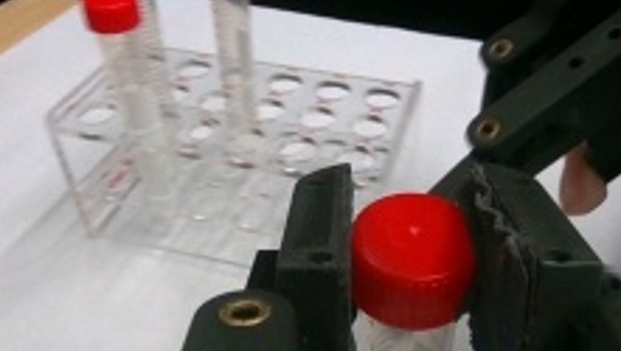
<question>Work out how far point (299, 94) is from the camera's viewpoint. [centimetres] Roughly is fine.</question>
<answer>Close to 29 centimetres.</answer>
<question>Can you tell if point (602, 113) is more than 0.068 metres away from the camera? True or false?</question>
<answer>true</answer>
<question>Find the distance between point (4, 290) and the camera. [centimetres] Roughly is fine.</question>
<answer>30 centimetres, roughly.</answer>
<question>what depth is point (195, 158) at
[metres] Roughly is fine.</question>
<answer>Maybe 0.26 metres.</answer>
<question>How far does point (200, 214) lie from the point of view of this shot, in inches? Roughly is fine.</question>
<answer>Somewhere near 13 inches.</answer>
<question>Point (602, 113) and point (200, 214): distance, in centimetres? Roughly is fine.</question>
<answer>They're about 23 centimetres apart.</answer>
